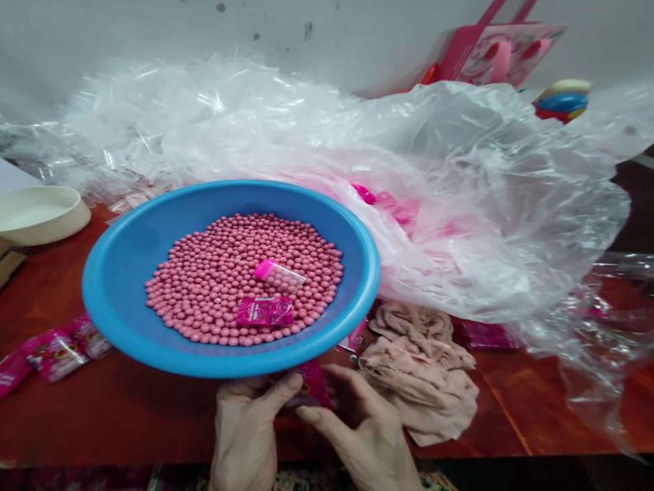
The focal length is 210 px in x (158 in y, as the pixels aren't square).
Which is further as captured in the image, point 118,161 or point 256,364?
point 118,161

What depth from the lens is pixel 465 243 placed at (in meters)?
0.32

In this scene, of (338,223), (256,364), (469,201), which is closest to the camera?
(256,364)

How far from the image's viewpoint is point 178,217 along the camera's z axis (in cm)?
29.4

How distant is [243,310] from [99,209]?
0.44 metres

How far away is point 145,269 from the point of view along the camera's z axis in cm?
24.7

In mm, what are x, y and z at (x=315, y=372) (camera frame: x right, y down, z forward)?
(-12, 157, 205)

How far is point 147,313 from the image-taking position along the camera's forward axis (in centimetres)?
20.8

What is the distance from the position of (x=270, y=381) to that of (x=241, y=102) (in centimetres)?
63.0

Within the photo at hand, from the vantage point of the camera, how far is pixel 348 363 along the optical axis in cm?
28.3

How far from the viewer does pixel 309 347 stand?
0.18 meters

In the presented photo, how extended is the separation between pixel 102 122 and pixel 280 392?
2.310ft

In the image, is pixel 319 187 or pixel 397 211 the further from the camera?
pixel 397 211

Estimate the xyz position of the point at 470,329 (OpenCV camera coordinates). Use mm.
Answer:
(176, 142, 333)

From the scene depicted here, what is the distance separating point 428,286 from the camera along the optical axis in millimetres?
292

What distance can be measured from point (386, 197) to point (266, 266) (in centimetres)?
29.5

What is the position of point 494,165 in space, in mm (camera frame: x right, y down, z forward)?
(183, -122, 300)

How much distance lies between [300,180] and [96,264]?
11.61 inches

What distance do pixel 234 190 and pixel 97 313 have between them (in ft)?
0.86

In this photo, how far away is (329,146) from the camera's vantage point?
354mm

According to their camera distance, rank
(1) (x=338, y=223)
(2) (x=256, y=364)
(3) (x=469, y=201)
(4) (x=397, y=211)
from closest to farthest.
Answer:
(2) (x=256, y=364) → (1) (x=338, y=223) → (3) (x=469, y=201) → (4) (x=397, y=211)

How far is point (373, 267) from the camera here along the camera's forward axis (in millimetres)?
257
